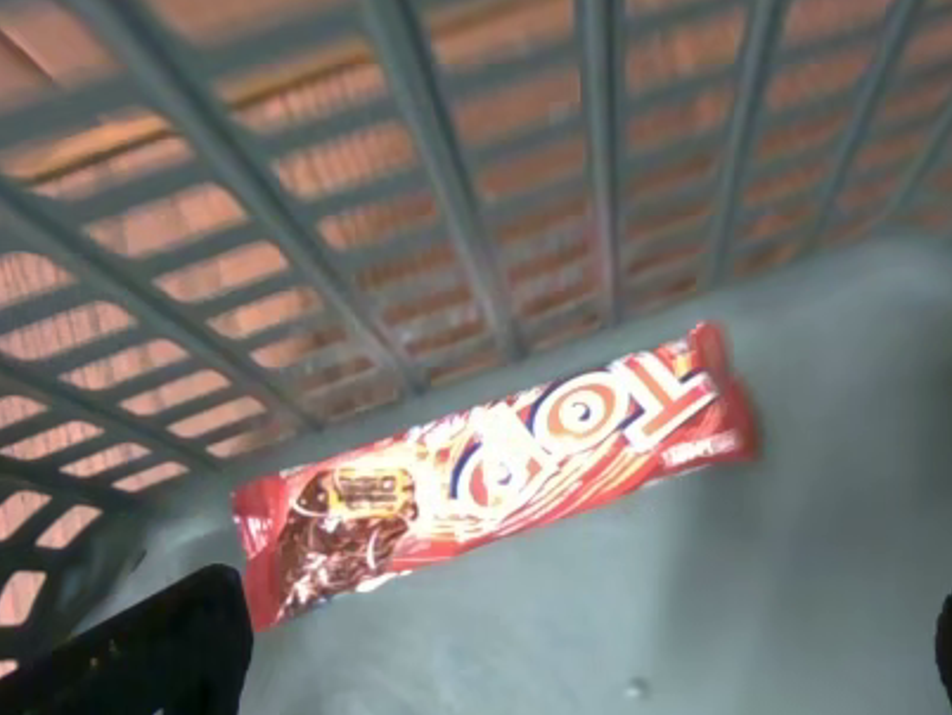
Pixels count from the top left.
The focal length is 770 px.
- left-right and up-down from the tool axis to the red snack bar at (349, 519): 7.6 cm left, 8.8 cm down
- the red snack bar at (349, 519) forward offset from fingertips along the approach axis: 12.5 cm
